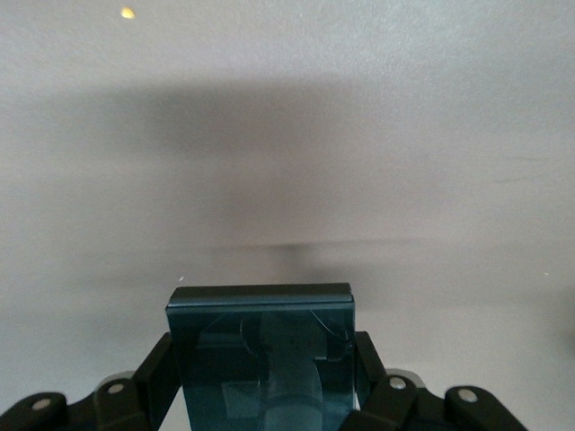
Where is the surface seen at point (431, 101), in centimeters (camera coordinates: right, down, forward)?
(6.5, -5.3, 15.8)

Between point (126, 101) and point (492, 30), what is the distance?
6.53 inches

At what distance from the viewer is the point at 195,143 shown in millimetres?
169

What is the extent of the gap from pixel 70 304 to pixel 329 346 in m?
0.168

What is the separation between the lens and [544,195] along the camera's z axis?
0.173m

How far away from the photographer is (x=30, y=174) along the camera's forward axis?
0.179m

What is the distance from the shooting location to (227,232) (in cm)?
18.7

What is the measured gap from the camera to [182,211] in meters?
0.183

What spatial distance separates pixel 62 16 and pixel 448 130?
0.180 meters

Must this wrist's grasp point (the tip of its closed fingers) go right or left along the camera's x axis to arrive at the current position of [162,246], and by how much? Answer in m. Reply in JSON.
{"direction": "left", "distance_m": 0.060}

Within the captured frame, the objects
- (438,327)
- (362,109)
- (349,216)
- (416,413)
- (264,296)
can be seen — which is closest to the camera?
(416,413)

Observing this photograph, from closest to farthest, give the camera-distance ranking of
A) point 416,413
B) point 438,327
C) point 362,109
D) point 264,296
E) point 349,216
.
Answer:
point 416,413, point 264,296, point 362,109, point 349,216, point 438,327

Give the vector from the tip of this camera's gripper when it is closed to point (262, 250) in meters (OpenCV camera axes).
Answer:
(-0.004, -0.042, 0.027)

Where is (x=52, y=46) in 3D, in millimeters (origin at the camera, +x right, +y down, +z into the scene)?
(-107, -77, 155)

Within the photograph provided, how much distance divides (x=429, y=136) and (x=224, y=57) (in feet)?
0.333

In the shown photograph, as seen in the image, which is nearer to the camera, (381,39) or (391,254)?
(381,39)

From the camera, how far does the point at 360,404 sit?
132mm

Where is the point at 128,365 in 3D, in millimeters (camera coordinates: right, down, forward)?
(-106, 98, 227)

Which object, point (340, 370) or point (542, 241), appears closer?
point (340, 370)

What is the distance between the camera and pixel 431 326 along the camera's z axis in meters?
0.205

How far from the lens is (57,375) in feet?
0.764

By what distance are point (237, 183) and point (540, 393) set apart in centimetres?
23.4

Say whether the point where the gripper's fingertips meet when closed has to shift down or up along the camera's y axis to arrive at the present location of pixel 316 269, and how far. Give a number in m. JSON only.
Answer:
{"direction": "up", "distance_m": 0.030}

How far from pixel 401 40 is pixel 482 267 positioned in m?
0.125

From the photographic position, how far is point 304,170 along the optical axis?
17.2 cm

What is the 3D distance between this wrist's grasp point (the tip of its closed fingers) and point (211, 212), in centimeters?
7.2

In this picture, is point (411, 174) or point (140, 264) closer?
point (411, 174)
